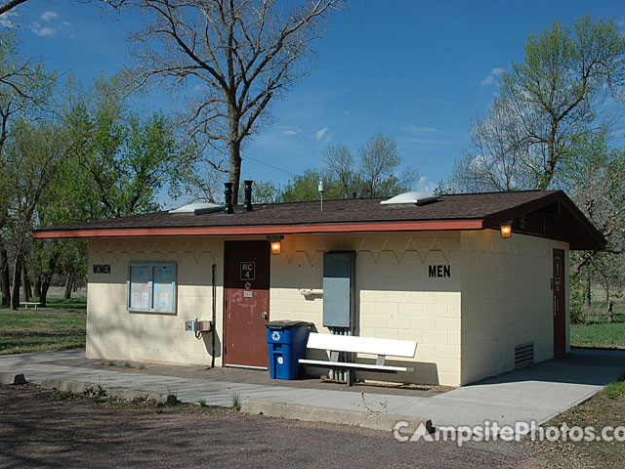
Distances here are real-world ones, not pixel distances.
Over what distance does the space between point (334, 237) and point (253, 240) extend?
5.94 feet

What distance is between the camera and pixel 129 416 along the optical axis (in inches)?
306

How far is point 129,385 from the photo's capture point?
380 inches

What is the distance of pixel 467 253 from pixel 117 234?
6.95 meters

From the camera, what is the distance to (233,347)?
11.7 meters

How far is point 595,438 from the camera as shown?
654 cm

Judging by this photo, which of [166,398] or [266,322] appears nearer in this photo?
[166,398]

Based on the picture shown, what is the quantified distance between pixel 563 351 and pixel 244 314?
798 centimetres

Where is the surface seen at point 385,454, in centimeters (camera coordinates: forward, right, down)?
(594, 71, 216)

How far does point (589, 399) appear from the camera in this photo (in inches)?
333

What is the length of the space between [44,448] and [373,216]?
5726mm

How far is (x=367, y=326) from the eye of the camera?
1029 centimetres

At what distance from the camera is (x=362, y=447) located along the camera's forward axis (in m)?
6.22

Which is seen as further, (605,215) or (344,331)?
(605,215)

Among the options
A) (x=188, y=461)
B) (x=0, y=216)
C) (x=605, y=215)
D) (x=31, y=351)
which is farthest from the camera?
(x=0, y=216)

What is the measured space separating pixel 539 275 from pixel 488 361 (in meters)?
3.56

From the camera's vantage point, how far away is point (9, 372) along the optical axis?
34.1 ft

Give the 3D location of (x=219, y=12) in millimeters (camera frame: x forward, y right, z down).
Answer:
(24645, -3774, -8994)

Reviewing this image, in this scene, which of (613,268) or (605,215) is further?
(613,268)

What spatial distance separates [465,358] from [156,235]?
620 cm

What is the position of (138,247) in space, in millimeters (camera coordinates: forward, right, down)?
(12900, -3687, 279)

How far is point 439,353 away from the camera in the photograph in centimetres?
966

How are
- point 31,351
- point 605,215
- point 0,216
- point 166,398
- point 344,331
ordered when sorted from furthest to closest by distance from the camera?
point 0,216 > point 605,215 > point 31,351 > point 344,331 > point 166,398
